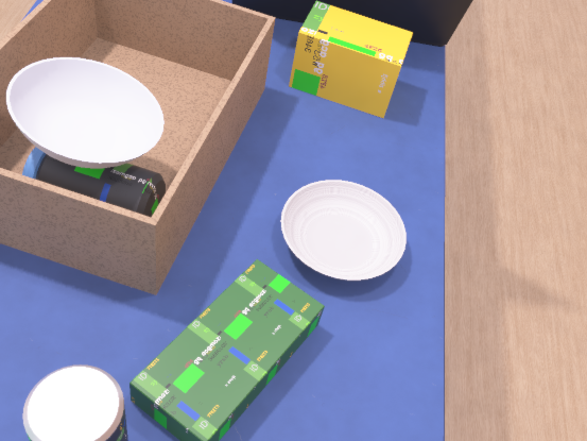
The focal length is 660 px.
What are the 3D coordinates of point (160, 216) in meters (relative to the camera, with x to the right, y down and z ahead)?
(-0.126, -0.004, 0.631)

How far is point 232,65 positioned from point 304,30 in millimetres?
112

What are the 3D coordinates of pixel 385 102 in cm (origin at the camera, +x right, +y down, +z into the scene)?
(13.2, -16.8, 93.9)

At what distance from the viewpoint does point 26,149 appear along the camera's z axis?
0.814 meters

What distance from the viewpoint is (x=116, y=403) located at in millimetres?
519

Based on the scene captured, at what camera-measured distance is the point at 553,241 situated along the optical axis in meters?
1.729

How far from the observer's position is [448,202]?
5.778 feet

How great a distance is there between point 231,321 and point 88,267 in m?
0.172

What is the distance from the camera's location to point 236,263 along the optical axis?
757 millimetres

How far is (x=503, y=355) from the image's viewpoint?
1.477 metres

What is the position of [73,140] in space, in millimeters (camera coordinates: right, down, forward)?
(-235, -85, 718)

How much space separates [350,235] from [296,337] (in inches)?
7.36

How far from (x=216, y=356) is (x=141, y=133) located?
268mm

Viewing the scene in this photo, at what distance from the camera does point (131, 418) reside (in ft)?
2.050

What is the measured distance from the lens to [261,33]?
0.842 meters

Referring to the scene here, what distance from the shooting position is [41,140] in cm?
69.6

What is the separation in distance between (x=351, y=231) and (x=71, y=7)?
0.464m
